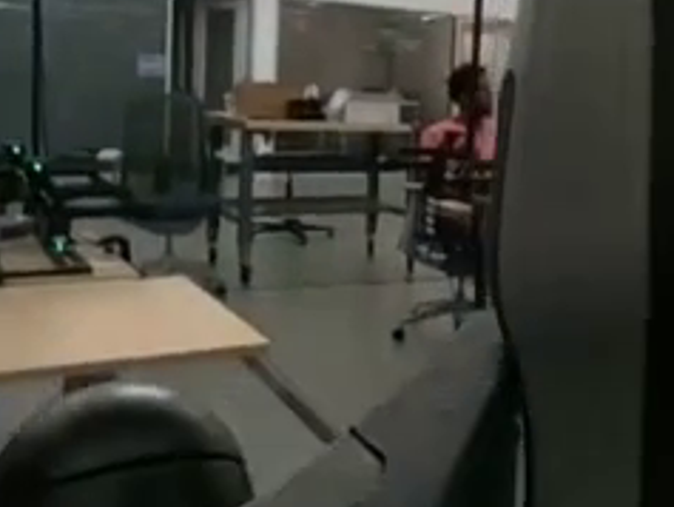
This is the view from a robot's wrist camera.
The grey-white handle at (635, 252) — depth?
74 millimetres.
The spot at (652, 160) — depth?
73 millimetres.
The spot at (112, 260) — depth?
2793 millimetres.
The spot at (510, 323) — depth?
82 millimetres.
The spot at (541, 314) — depth?
80 millimetres.
The spot at (516, 326) — depth?
82 millimetres.
